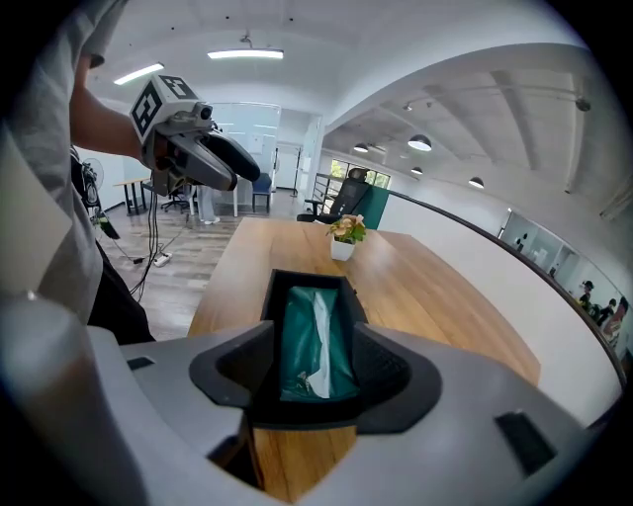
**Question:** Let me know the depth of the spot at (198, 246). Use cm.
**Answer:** around 162.5 centimeters

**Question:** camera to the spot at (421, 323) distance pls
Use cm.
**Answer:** around 30.1 centimeters

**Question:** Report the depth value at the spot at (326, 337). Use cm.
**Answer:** around 15.5 centimeters

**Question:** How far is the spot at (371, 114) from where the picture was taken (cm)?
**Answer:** around 372.0 centimeters

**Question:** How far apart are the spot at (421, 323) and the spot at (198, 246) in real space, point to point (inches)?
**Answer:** around 87.6 inches

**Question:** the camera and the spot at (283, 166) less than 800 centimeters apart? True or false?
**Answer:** true

